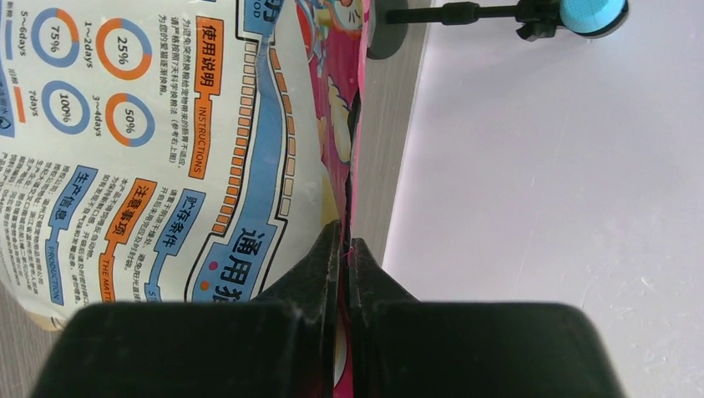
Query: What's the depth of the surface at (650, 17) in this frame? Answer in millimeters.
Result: 428mm
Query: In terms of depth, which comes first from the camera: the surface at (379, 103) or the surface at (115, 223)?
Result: the surface at (115, 223)
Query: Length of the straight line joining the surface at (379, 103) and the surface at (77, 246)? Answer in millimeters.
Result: 467mm
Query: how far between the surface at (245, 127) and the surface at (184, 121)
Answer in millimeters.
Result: 28mm
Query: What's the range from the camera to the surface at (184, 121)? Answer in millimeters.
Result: 157mm
